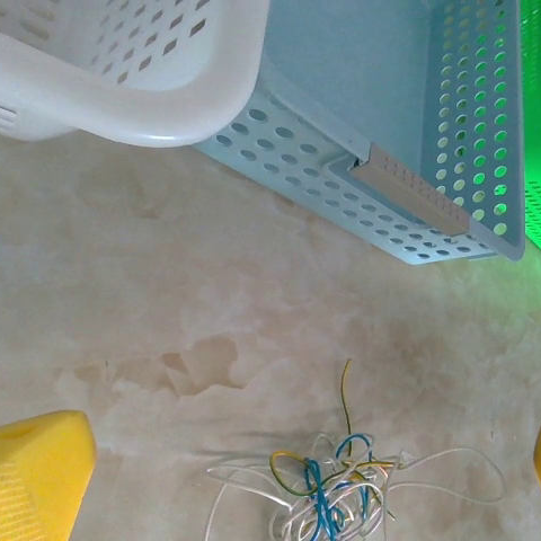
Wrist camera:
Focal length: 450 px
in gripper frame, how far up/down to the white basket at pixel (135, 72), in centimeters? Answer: 6.8 up
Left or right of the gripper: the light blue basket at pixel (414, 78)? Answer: right
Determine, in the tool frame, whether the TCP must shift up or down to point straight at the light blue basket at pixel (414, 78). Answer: up
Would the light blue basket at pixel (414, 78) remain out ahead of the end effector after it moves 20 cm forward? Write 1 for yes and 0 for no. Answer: 1
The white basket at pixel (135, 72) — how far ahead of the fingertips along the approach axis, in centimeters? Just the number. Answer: 9.8
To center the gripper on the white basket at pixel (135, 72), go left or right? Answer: left
